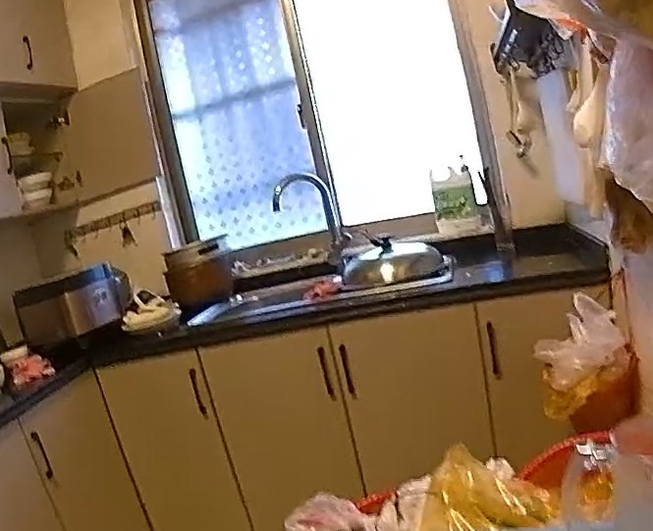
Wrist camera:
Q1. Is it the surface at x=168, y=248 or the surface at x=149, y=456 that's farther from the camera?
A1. the surface at x=168, y=248

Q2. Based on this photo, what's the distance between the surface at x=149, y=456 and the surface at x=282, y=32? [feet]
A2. 5 feet

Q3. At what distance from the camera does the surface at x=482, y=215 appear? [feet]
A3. 6 feet

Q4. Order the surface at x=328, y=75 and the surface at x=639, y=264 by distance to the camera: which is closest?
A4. the surface at x=639, y=264

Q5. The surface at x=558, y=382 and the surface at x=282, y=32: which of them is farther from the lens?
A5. the surface at x=282, y=32

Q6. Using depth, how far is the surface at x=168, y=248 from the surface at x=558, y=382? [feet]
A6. 5 feet

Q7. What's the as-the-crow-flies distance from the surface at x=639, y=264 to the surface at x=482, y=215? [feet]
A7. 3 feet

